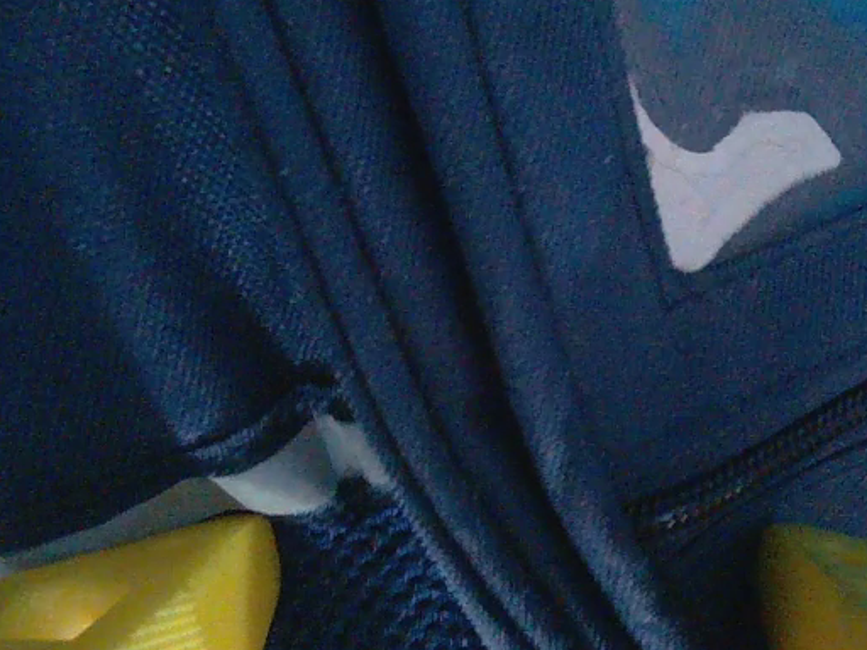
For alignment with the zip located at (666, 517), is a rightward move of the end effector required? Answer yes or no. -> Yes.
